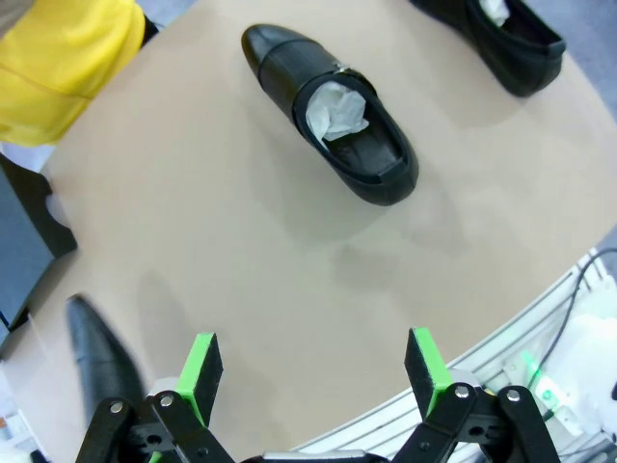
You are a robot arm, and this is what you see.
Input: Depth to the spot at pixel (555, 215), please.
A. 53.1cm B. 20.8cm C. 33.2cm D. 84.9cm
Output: C.
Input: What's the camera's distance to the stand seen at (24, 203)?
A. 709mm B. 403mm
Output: B.
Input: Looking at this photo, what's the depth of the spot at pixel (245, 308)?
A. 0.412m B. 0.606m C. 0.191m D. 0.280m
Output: A.
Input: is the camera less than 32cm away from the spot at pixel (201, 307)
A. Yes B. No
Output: B.
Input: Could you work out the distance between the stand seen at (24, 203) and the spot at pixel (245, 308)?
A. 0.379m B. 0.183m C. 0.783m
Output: A.
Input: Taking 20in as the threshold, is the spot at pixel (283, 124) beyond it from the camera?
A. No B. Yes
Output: A.
